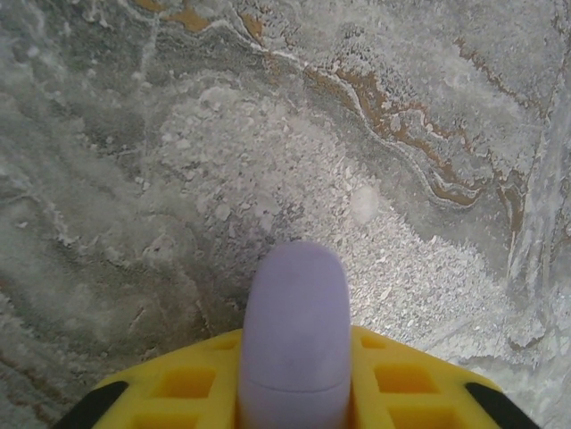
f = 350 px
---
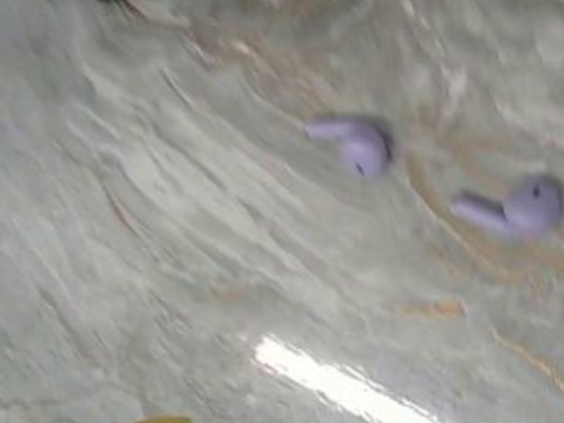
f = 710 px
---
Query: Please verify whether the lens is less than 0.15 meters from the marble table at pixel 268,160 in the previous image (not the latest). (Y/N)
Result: Y
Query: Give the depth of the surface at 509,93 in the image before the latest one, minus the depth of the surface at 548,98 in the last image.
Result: -0.053 meters
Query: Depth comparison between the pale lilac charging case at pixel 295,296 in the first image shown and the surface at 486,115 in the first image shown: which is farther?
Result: The surface at 486,115 in the first image shown
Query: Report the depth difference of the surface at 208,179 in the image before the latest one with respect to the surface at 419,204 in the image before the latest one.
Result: -0.041 meters
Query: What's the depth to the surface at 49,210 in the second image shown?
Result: 0.320 meters
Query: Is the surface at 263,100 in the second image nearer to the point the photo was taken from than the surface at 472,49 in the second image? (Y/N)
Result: N
